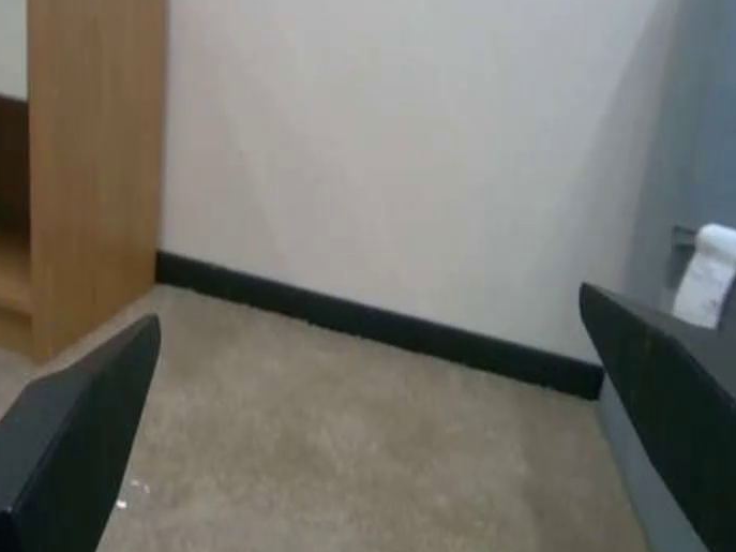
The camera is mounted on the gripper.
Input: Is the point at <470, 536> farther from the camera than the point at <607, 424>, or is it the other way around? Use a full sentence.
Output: Comparing how far the point at <470, 536> and the point at <607, 424> are from the camera, the farther is the point at <607, 424>.
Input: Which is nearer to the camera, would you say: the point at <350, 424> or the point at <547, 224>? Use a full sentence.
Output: Between the point at <350, 424> and the point at <547, 224>, the one closer to the camera is the point at <350, 424>.
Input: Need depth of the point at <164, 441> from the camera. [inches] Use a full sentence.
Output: The point at <164, 441> sits 24.9 in from the camera.
